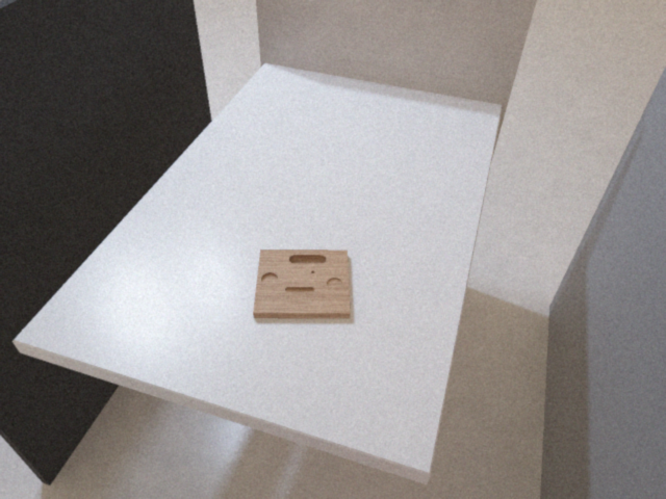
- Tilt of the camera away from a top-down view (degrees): 45 degrees
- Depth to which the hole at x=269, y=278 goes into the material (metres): 0.004 m
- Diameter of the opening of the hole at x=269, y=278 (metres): 0.024 m
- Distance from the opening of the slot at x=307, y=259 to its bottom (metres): 0.009 m
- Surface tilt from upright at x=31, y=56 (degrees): 0 degrees
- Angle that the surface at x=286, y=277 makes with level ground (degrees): 0 degrees
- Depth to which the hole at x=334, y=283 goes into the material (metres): 0.003 m
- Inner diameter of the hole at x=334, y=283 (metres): 0.023 m
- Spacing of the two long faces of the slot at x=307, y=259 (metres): 0.019 m
